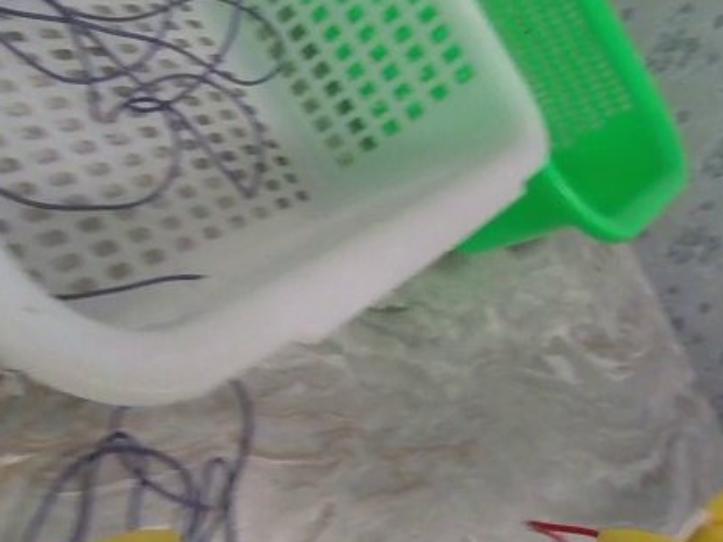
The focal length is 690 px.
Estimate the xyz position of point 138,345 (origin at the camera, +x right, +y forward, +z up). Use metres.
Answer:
(-0.040, 0.124, -0.014)

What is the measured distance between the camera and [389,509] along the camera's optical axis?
0.290m

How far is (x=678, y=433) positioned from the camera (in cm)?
52.8

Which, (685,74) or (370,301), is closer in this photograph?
(370,301)

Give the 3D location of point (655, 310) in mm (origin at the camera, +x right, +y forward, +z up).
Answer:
(261, 604, -35)

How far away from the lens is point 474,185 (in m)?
0.239

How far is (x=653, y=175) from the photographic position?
47.1cm

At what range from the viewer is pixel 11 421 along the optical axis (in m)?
0.205

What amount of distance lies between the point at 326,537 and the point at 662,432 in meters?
0.346

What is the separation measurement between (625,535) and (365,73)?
279mm

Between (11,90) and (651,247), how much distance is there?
607 mm

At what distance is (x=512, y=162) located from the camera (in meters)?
0.270

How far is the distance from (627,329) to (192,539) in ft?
1.367

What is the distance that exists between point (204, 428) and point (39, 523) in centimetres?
6.5

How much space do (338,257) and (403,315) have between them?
18.6cm

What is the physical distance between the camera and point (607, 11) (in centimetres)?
51.5

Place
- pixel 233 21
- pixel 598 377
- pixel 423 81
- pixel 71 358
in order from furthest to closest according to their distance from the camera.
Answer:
pixel 598 377 > pixel 233 21 > pixel 423 81 > pixel 71 358

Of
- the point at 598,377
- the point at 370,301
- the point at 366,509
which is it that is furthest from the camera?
the point at 598,377

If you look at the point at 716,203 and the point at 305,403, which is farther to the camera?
the point at 716,203

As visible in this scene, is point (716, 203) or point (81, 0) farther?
point (716, 203)

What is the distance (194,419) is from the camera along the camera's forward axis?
0.246 meters

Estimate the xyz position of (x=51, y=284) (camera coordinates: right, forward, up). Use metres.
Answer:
(-0.101, 0.226, -0.004)

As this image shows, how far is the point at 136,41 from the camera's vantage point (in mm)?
302
